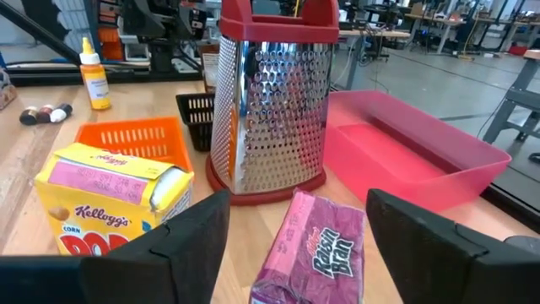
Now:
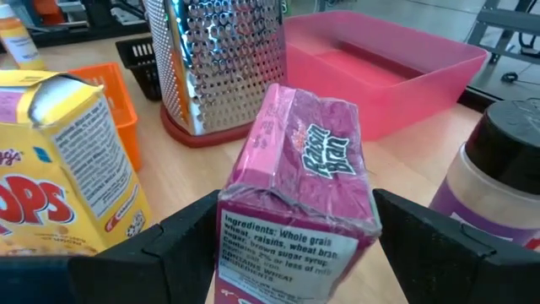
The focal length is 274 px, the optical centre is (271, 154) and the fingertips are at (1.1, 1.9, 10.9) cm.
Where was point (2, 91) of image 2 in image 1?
[133, 179]
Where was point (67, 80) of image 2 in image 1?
[174, 170]
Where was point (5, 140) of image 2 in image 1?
[122, 211]
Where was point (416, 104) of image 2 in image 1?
[439, 196]
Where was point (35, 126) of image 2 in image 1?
[152, 210]
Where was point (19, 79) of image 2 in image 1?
[145, 170]
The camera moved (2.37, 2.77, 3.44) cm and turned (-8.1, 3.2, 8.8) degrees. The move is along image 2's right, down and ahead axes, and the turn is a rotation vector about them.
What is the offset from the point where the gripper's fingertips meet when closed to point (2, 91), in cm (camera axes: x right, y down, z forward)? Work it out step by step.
In image 1: (133, 179)
Lens distortion: small
Without the rotation = (133, 179) rotated by (8.1, -3.2, -8.8) degrees = (117, 163)
Shift in x = 117 − 2 = 115 px
Pixels from centre = 117 − 271 = -154 px
Depth = (focal length × move right − pixels from centre × move ahead) ÷ shift = (274 × 2.37 − (-154) × 3.44) ÷ 115 = (649.38 − (-529.76)) ÷ 115 = 1179.14 ÷ 115 = 10.3 cm
Right of the camera = (x − centre x) × depth ÷ focal length = (2 − 271) × 10.3 ÷ 274 = -10.1 cm
Down from the camera = (y − centre y) × depth ÷ focal length = (91 − 154) × 10.3 ÷ 274 = -2.4 cm
Offset = (right, down, depth) − fingertips = (-10.1, -2.4, 10.3) − (1.1, 1.9, 10.9) = (-11.2, -4.3, -0.6) cm
If I closed now, would that point be between the fingertips? no
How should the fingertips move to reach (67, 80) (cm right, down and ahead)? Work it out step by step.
In image 1: (174, 170)
Lens distortion: small
Without the rotation = (174, 170) rotated by (8.1, -3.2, -8.8) degrees = (157, 147)
Shift in x = 157 − 67 = 90 px
Pixels from centre = 157 − 271 = -114 px
Depth = (focal length × move right − pixels from centre × move ahead) ÷ shift = (274 × 2.37 − (-114) × 3.44) ÷ 90 = (649.38 − (-392.16)) ÷ 90 = 1041.54 ÷ 90 = 11.6 cm
Right of the camera ≈ -8.8 cm
Down from the camera ≈ -3.2 cm
Offset = (right, down, depth) − fingertips = (-8.8, -3.2, 11.6) − (1.1, 1.9, 10.9) = (-9.9, -5.1, 0.7) cm
If I closed now, would that point be between the fingertips? no
